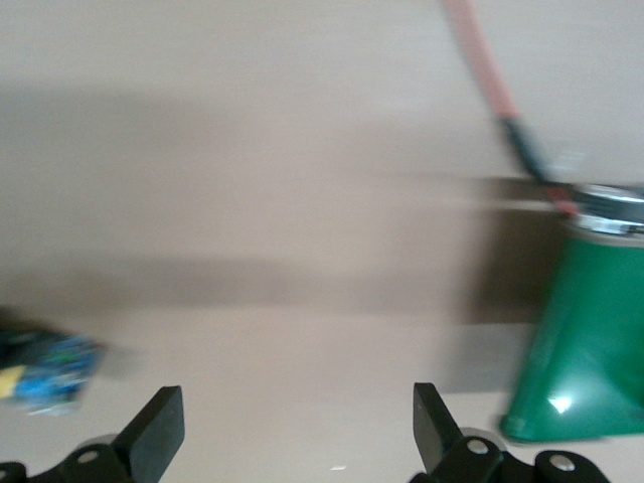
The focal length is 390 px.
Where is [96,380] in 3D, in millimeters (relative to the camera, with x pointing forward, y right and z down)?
(267, -158, 93)

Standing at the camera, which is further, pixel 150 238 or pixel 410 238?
pixel 410 238

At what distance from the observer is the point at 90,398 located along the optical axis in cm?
27.2

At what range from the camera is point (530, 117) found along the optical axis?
243 mm

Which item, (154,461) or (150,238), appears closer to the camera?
(154,461)

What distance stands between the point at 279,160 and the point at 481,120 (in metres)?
0.13

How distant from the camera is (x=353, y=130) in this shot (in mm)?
228

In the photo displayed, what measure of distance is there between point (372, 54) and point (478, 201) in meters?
0.12

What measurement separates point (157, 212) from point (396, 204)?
0.481 ft

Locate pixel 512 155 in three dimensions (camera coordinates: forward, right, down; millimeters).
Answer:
(251, 121, -59)

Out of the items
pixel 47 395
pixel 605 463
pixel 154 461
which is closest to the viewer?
pixel 154 461

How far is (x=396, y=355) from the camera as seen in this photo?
30.5 centimetres

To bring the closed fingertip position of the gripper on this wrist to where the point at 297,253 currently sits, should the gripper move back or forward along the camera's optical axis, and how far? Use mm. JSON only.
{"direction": "forward", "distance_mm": 90}

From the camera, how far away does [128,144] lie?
20.9 cm

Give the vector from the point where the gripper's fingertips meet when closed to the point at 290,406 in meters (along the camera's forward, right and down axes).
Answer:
(0.142, -0.017, 0.064)

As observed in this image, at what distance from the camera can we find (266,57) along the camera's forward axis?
0.20 m

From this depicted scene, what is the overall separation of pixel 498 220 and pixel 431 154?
0.07 m

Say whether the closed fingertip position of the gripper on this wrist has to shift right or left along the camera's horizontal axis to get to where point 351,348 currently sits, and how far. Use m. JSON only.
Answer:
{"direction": "right", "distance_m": 0.030}

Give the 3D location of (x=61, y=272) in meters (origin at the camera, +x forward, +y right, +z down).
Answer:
(0.231, -0.158, 0.016)

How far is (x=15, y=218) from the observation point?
0.21m

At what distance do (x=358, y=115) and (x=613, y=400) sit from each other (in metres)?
0.26

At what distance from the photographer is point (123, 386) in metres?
0.27

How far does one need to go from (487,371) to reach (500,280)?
0.09 meters

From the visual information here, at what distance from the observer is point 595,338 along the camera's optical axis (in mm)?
238

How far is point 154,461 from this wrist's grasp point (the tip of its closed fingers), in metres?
0.06

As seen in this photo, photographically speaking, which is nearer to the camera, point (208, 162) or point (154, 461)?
point (154, 461)

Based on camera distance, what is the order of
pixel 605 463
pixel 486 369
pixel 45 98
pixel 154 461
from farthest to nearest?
pixel 605 463 → pixel 486 369 → pixel 45 98 → pixel 154 461
